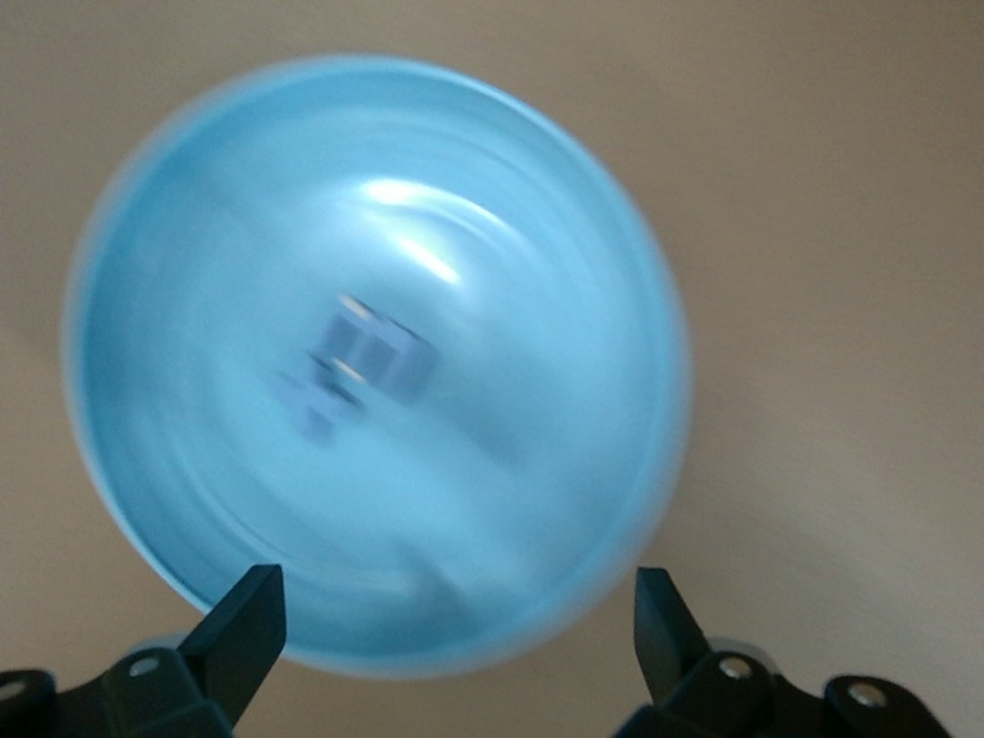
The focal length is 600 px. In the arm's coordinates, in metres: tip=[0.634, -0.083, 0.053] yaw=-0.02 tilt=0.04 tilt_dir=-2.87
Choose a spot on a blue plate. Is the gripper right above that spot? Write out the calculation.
Blue plate: pixel (377, 342)
Where the gripper would land: (474, 533)
Gap right in the picture ≈ -0.032 m
Gap up in the picture ≈ 0.069 m
Picture right, in the arm's axes = (cos(yaw), sin(yaw)) = (cos(-0.02), sin(-0.02)) = (1.000, -0.020)
Picture up, in the arm's axes = (-sin(yaw), cos(yaw)) = (0.020, 1.000)
Move = gap right * picture right + gap up * picture up = -0.032 * (1.000, -0.020) + 0.069 * (0.020, 1.000) = (-0.031, 0.070) m
New position = tip + move = (0.634, -0.083) + (-0.031, 0.070) = (0.603, -0.013) m
Length of the move = sqrt((-0.031)^2 + 0.070^2) = 0.077 m
Lined up (within 0.02 m)? 0.077 >= 0.02, so no
